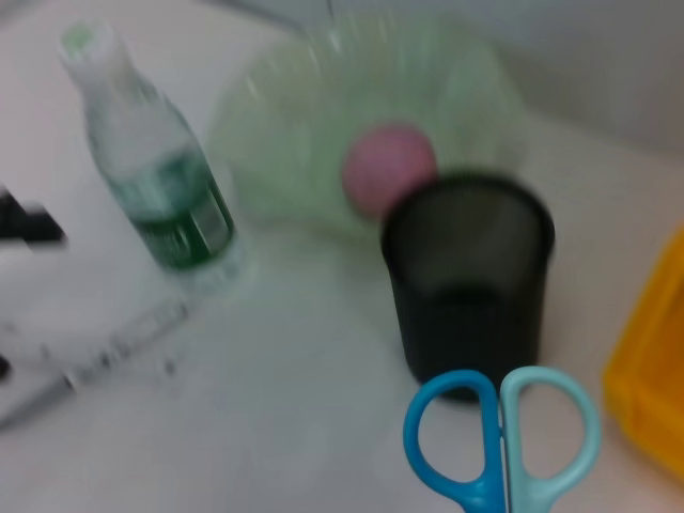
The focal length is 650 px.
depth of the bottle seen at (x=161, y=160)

36.5 cm

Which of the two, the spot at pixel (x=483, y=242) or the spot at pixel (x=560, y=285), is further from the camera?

the spot at pixel (x=560, y=285)

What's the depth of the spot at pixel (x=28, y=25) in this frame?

72.7 cm

